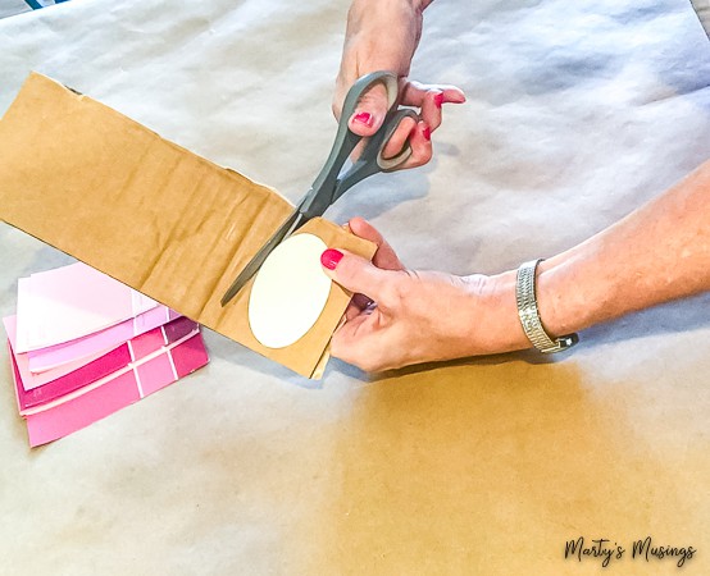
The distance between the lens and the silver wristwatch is 83.5 cm.
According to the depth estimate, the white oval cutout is 83.5 cm from the camera.
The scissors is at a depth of 85.4 cm.
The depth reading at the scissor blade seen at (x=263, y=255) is 83.4 cm.
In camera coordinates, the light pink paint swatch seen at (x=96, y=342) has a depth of 91.4 cm.
